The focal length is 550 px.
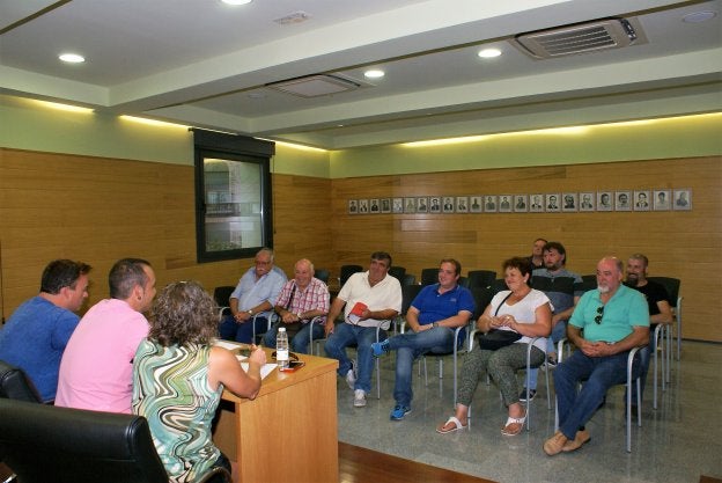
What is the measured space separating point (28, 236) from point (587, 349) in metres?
4.84

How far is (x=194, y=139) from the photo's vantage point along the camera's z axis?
677cm

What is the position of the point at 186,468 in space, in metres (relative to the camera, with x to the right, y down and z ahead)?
(-0.66, 0.86, 2.10)

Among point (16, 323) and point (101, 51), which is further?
point (101, 51)

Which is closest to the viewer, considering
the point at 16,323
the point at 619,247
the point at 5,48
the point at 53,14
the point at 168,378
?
the point at 168,378

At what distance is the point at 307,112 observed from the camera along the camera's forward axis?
21.7 feet

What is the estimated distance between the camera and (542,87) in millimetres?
5137

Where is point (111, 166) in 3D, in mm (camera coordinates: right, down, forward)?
(-2644, -797, 5867)

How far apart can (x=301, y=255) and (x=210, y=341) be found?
6333 mm

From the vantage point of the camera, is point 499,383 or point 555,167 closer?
point 499,383

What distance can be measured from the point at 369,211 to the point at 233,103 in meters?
3.26

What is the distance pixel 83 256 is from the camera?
18.2 ft

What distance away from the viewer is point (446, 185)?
8.10 metres

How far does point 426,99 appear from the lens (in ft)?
19.0

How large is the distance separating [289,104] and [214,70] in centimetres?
182

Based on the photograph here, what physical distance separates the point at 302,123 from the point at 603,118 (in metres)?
3.51

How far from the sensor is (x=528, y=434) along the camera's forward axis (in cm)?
384

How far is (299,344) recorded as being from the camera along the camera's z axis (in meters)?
4.96

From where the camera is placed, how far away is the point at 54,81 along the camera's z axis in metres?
4.94

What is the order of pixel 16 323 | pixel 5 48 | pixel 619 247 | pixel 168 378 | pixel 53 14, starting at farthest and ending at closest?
pixel 619 247
pixel 5 48
pixel 53 14
pixel 16 323
pixel 168 378

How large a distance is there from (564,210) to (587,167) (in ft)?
1.99

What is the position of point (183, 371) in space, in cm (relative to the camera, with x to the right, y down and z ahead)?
(-66, 48, 206)
